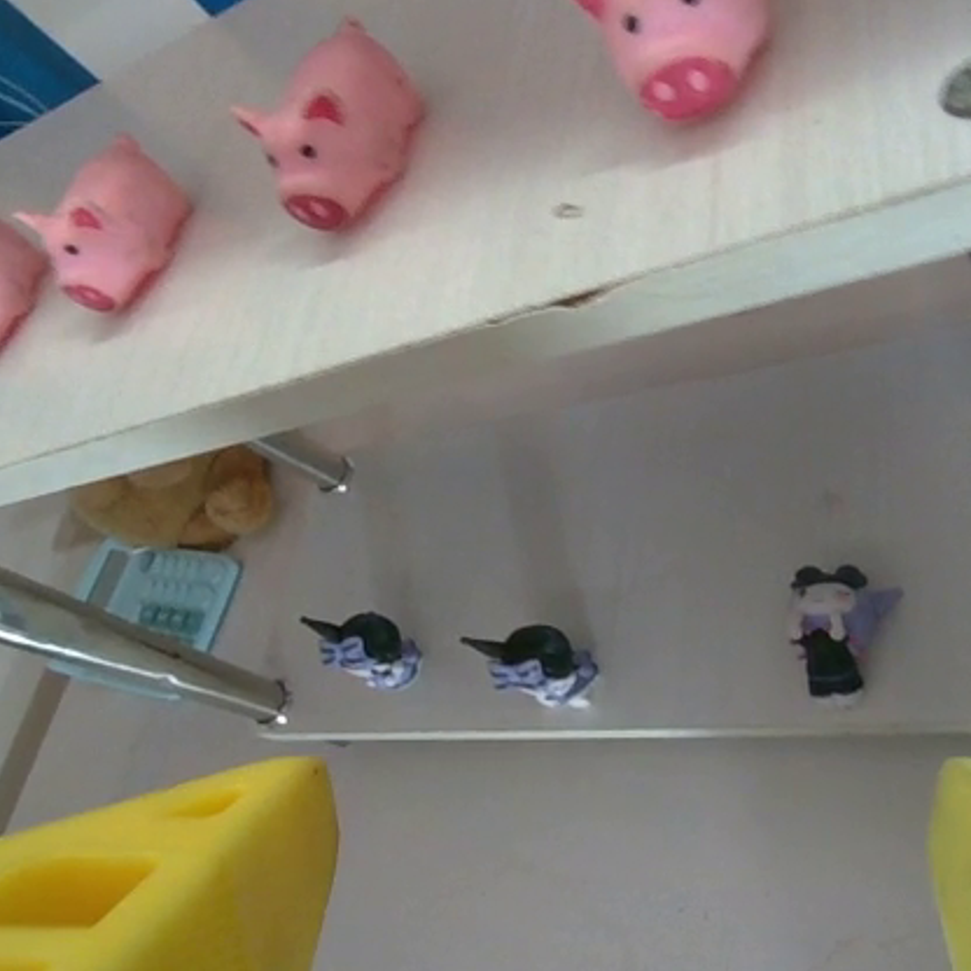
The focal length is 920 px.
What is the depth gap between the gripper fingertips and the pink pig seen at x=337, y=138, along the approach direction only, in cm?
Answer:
14.7 cm
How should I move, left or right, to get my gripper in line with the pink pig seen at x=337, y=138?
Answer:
Left
